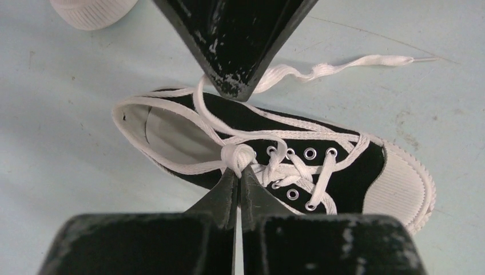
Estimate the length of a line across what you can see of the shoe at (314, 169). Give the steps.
Actual span ≈ 22.8 cm
Edge pixels: (120, 103), (431, 210)
Apparent span = √((431 - 120)² + (210 - 103)²) = 329 px
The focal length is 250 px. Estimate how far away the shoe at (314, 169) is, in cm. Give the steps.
Distance from the camera = focal length × actual span / apparent span = 250 × 22.8 / 329 = 17.3 cm
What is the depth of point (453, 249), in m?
0.198
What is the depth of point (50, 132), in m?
0.291
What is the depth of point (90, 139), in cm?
27.8
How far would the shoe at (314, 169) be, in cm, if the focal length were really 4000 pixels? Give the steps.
Distance from the camera = focal length × actual span / apparent span = 4000 × 22.8 / 329 = 277.2 cm
